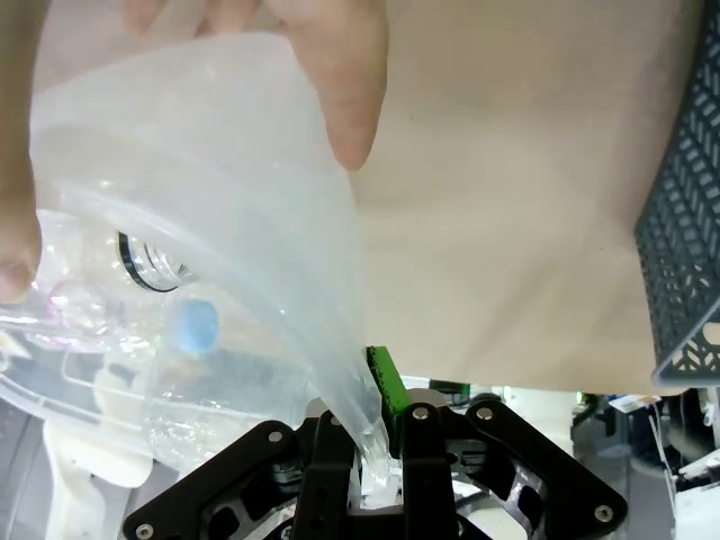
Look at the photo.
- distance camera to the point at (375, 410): 116 mm
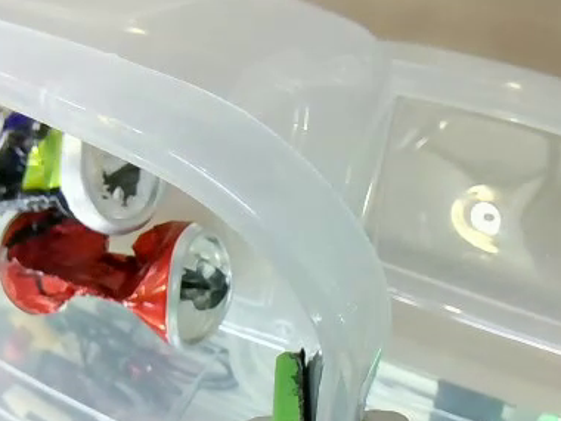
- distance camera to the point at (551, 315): 290 mm
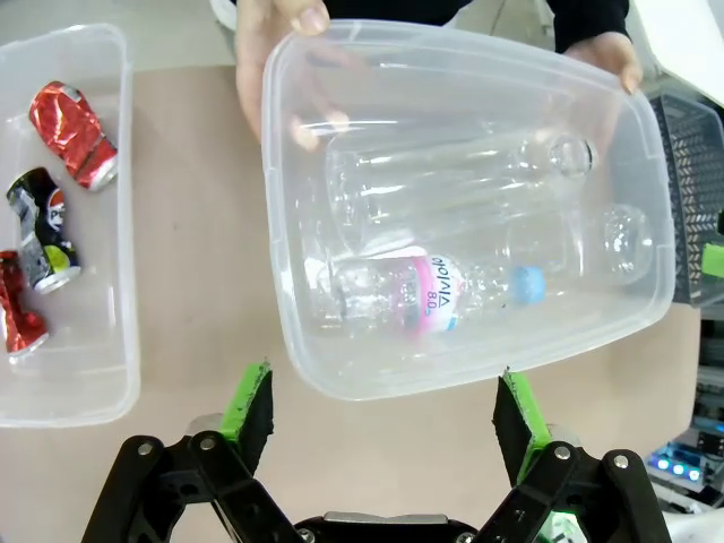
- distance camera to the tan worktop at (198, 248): 377 mm
